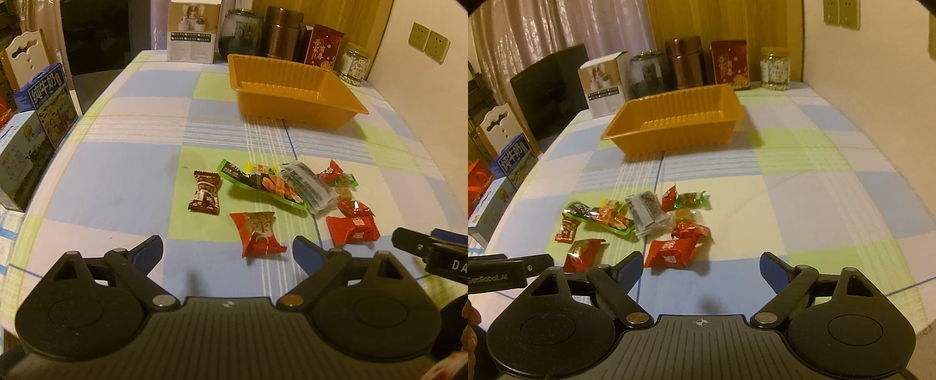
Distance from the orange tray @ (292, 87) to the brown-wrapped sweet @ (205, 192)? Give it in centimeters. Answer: roughly 39.8 cm
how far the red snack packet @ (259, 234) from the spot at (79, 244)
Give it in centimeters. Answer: About 19.7 cm.
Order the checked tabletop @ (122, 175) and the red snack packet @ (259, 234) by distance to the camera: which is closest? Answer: The red snack packet sits closer.
